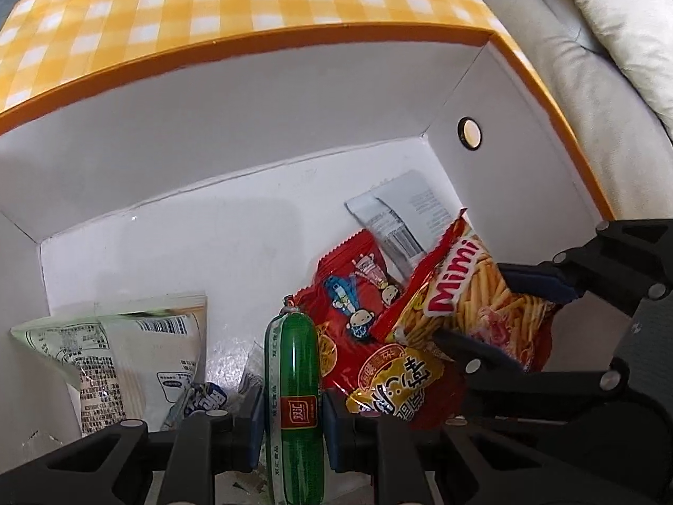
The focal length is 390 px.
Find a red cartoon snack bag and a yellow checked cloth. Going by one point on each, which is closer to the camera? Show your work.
Red cartoon snack bag: at (388, 379), depth ~ 19.9 cm
Yellow checked cloth: at (84, 25), depth ~ 26.2 cm
Compare the depths: 19.9 < 26.2
Closer: red cartoon snack bag
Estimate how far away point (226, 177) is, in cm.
23.8
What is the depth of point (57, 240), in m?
0.215
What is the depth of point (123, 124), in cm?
15.5
